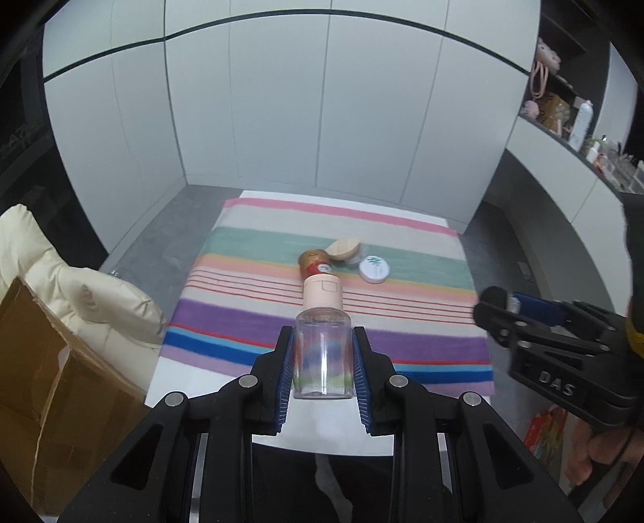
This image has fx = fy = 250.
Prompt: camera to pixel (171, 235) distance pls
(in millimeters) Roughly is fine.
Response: 1124 mm

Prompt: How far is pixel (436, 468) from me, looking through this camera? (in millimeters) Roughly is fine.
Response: 40 mm

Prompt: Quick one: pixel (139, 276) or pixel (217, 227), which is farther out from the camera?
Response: pixel (139, 276)

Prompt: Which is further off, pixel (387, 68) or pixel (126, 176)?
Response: pixel (126, 176)

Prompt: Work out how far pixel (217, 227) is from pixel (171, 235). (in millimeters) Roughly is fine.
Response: 829 mm

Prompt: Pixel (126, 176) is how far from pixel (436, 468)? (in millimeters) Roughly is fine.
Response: 1429 mm

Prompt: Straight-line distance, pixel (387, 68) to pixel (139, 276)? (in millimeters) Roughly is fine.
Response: 1448 mm

